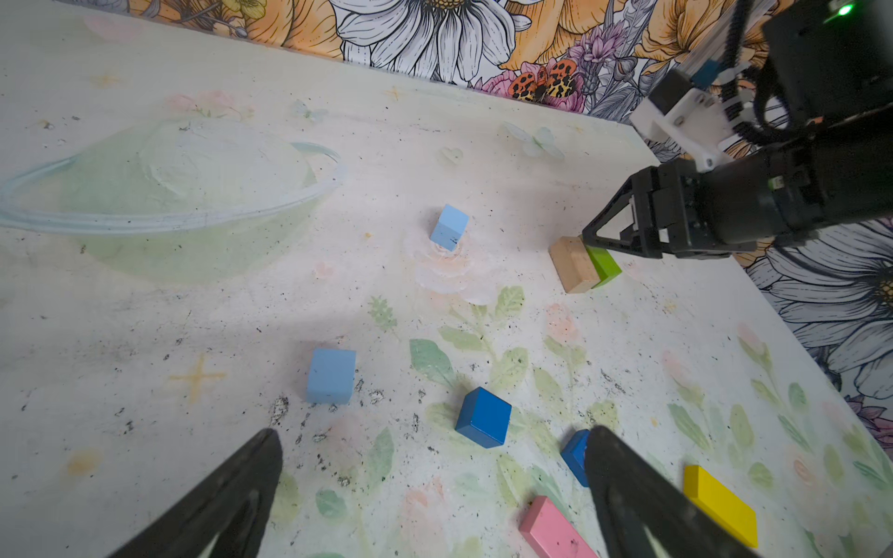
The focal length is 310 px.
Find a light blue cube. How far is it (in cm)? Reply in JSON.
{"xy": [330, 384], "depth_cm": 21.6}
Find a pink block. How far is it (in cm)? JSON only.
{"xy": [550, 533], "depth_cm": 22.8}
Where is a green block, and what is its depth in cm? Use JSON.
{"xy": [606, 266], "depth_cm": 36.3}
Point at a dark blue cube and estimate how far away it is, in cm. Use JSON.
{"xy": [485, 413], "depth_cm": 24.2}
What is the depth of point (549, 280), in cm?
38.0
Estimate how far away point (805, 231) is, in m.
0.201
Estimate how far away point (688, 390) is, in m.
0.362
